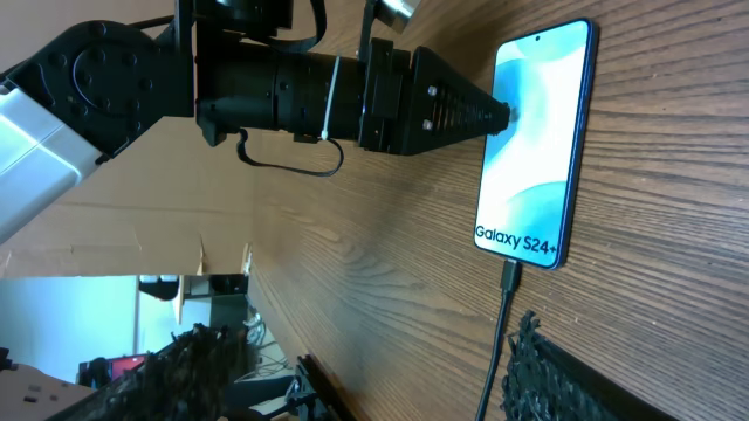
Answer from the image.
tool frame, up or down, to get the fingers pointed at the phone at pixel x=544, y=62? up
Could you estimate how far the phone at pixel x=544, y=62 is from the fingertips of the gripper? 23.7 cm
